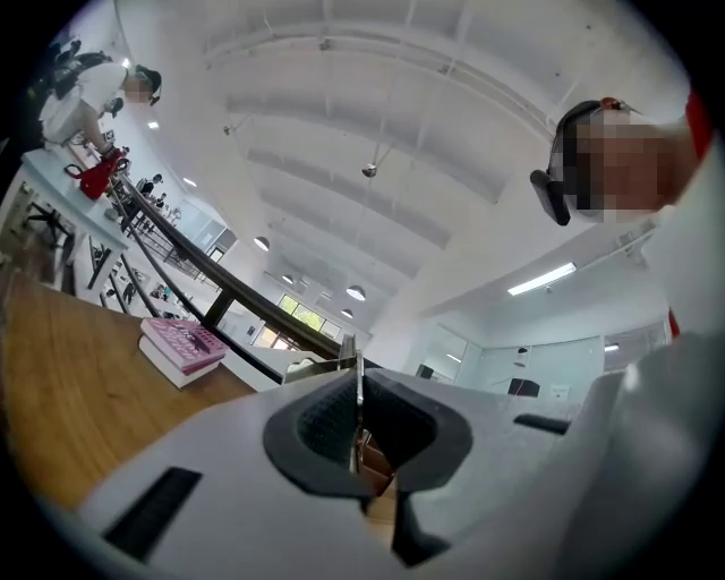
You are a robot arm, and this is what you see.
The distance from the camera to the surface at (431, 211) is 288.2cm.
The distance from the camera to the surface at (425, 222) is 316.7cm.
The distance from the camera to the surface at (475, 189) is 196.4cm.
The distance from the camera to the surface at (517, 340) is 290.1cm.
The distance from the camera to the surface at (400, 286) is 544.0cm.
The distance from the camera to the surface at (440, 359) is 365.7cm.
